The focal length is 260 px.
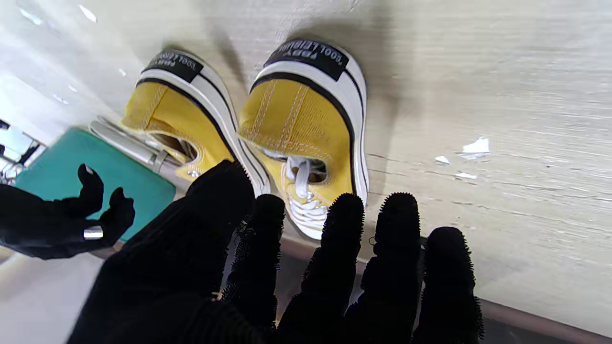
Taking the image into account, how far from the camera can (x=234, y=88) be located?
0.20m

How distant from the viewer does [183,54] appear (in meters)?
0.18

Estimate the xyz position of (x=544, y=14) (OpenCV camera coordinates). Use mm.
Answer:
(89, -61, 92)

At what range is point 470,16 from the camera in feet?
0.34

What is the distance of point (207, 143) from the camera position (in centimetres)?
19.5

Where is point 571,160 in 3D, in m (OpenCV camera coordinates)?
(0.152, -0.013, 0.143)

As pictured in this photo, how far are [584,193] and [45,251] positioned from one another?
1.504 ft

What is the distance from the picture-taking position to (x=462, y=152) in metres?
0.17

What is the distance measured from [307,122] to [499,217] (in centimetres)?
20.3

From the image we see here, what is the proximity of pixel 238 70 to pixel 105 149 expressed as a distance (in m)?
0.43

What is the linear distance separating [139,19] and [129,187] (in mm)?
408

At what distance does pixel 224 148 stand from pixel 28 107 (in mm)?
514

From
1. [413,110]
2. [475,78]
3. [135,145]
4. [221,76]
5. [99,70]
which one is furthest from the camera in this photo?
[135,145]

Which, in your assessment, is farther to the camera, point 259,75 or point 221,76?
point 221,76

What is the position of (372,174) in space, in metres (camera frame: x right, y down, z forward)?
(0.067, -0.008, 0.238)

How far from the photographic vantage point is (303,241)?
2.018ft

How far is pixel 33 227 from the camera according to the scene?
0.24m

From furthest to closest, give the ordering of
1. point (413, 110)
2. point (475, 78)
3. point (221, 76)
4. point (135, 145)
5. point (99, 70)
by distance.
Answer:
1. point (135, 145)
2. point (99, 70)
3. point (221, 76)
4. point (413, 110)
5. point (475, 78)

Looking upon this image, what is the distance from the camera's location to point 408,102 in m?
0.15

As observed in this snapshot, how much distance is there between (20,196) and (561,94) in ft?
1.39

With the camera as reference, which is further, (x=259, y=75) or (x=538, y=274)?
(x=538, y=274)

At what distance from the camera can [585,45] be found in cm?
9.5

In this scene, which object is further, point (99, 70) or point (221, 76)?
point (99, 70)
